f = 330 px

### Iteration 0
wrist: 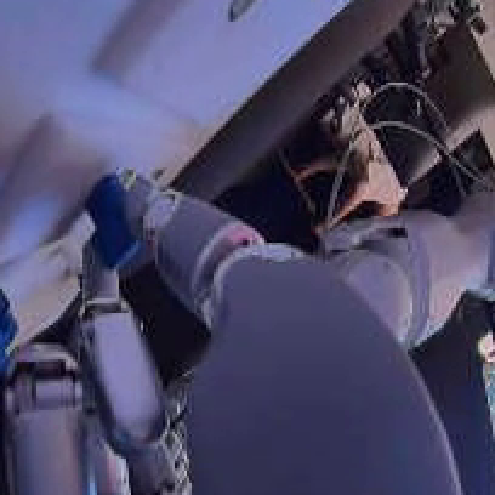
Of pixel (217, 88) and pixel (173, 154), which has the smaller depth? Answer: Pixel (217, 88).
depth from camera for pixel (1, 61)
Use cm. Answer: 5.3 cm.

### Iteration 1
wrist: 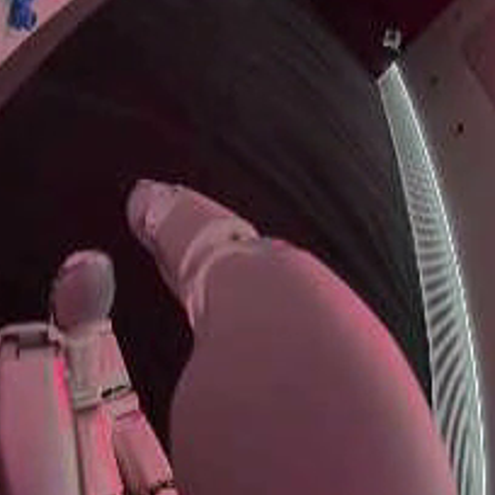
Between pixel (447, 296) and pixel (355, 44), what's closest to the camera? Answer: Pixel (447, 296).
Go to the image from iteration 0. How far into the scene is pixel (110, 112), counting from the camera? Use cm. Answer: 10.2 cm.
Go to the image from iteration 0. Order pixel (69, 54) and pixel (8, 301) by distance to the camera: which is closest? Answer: Pixel (69, 54).

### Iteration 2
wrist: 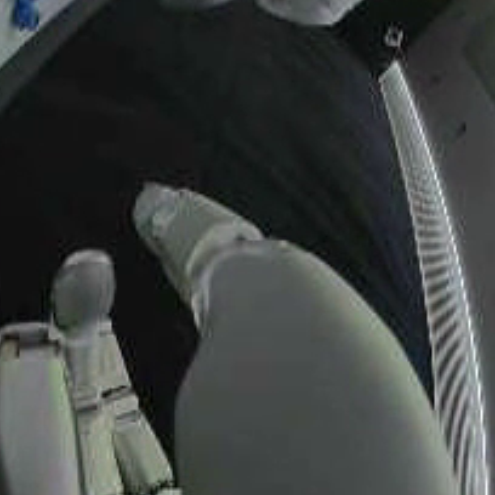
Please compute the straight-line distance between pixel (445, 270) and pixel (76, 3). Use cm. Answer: 173.5 cm.
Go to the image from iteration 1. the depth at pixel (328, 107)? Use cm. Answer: 173.5 cm.
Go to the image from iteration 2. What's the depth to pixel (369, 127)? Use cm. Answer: 206.8 cm.
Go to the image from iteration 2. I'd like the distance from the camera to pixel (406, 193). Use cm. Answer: 204.6 cm.
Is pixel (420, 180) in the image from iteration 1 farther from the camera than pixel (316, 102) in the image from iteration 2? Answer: Yep.
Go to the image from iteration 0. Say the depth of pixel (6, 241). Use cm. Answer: 10.4 cm.
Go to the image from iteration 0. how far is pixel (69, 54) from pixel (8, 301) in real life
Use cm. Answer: 8.8 cm.
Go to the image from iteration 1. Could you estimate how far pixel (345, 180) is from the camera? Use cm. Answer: 148.6 cm.
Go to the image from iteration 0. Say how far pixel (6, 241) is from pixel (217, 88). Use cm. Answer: 11.1 cm.
